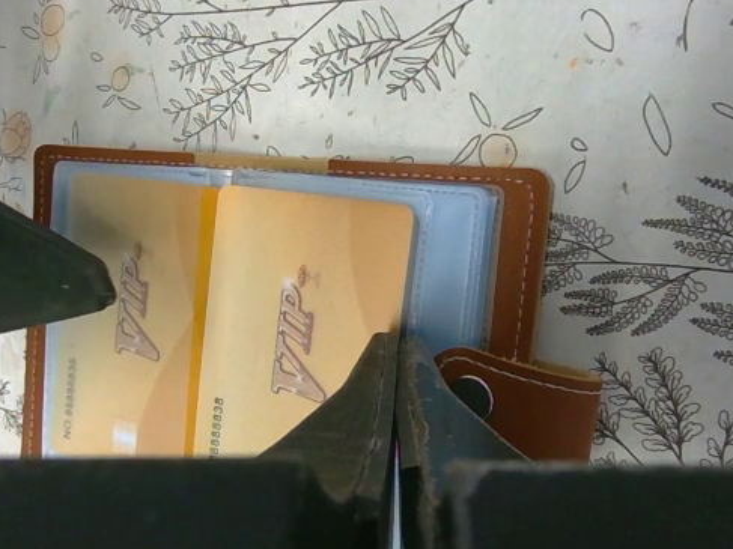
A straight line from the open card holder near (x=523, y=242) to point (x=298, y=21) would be 88 mm long.
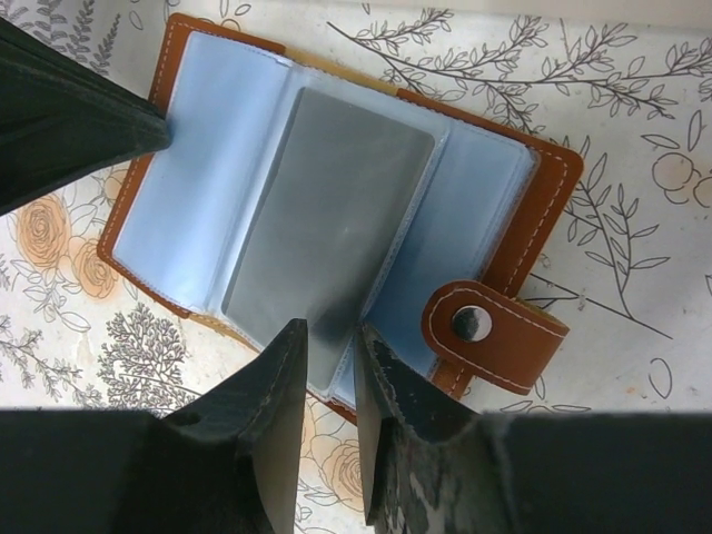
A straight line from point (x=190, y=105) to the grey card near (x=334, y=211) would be 73 mm long.
